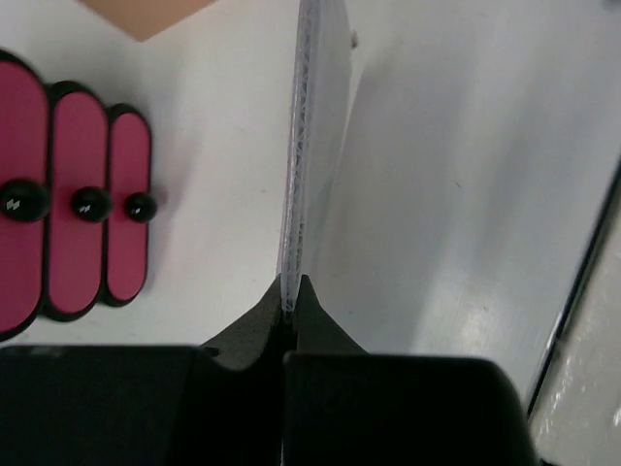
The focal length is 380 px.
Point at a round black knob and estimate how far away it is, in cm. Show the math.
Location: (24, 199)
Opposite edges: (24, 179), (24, 221)
Apparent size = 221 - 179 = 42 px
Actual size ≈ 2.8 cm
Depth = focal length · actual size / apparent size = 380 · 2.8 / 42 = 25.3 cm
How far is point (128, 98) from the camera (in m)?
0.401
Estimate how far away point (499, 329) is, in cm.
32.4
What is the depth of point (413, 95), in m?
0.333
